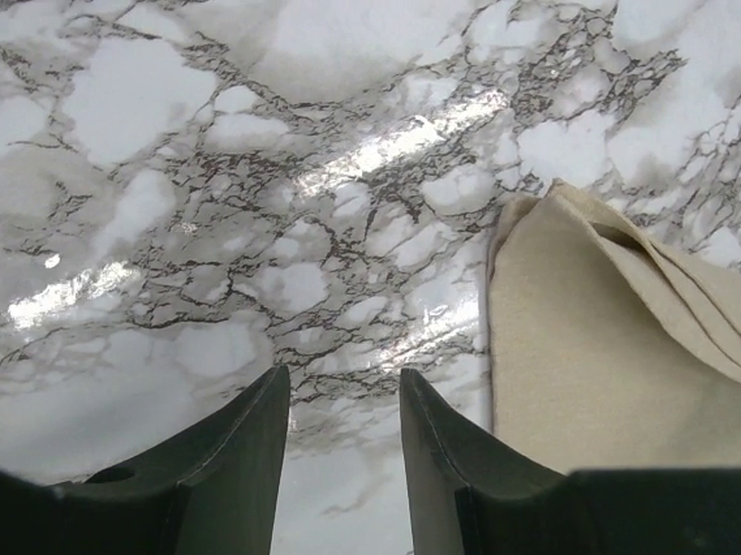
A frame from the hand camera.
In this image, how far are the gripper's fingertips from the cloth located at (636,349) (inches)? 8.2 inches
